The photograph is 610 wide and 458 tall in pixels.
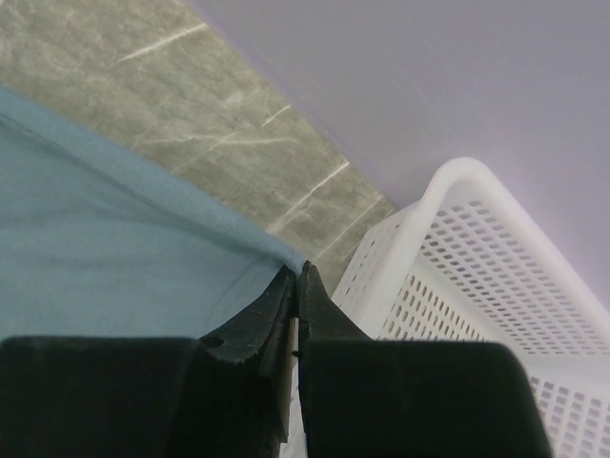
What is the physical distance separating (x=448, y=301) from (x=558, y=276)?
0.330ft

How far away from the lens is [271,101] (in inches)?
11.28

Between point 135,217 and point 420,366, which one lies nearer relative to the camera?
point 420,366

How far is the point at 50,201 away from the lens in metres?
0.21

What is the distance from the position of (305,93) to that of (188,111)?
3.43 inches

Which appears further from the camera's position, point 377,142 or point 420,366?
point 377,142

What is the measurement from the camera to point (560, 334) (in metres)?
0.36

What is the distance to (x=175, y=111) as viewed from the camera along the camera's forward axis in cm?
25.0

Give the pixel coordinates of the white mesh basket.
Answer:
(457, 177)

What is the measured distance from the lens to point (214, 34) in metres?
0.27

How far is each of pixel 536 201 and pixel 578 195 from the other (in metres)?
0.03

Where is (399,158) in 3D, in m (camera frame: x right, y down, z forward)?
(0.068, -0.053, 0.292)

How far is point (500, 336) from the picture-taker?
40.5cm

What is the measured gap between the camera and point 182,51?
0.25 metres

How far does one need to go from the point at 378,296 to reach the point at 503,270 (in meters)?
0.17

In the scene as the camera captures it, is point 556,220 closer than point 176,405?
No

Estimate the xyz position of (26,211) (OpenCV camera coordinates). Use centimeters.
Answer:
(-15.6, -0.8, 20.2)

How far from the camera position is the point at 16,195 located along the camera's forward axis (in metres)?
0.20
